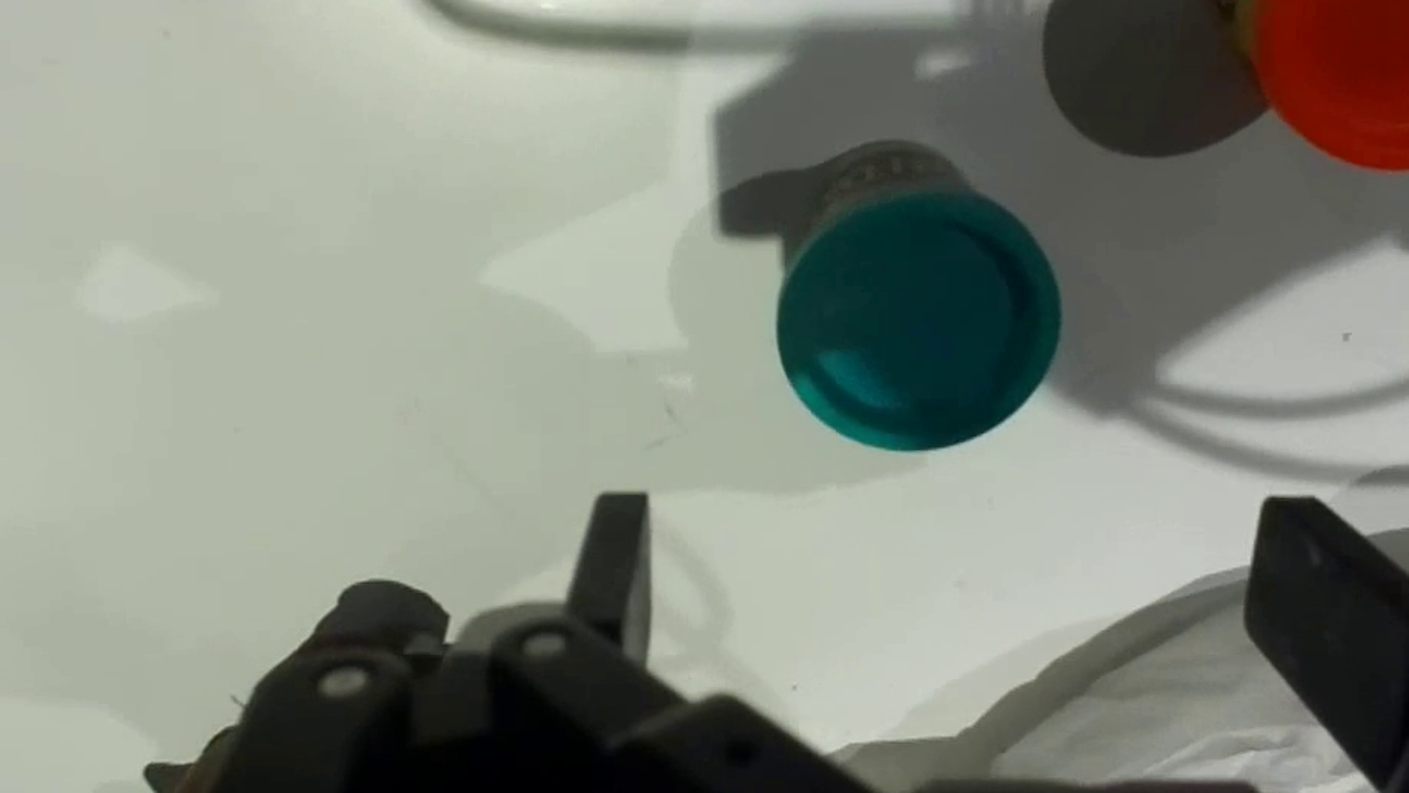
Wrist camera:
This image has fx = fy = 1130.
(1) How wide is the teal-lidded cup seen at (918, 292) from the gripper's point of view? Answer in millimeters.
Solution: 52 millimeters.
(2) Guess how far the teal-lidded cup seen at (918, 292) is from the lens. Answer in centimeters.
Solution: 21 centimeters.
